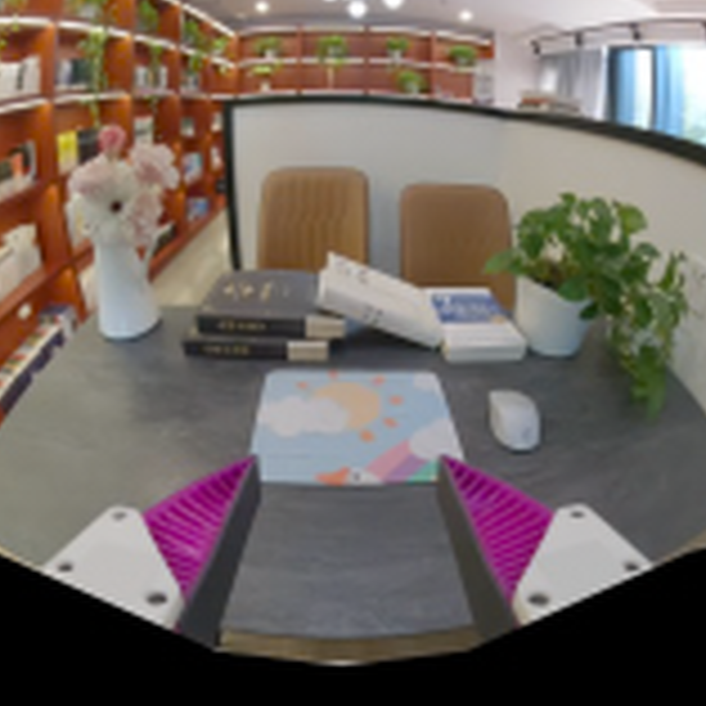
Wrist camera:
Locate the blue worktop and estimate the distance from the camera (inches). I can't spot any blue worktop.
I need to know if the small white mouse is closer than 11 in to the camera. Reply YES or NO. NO
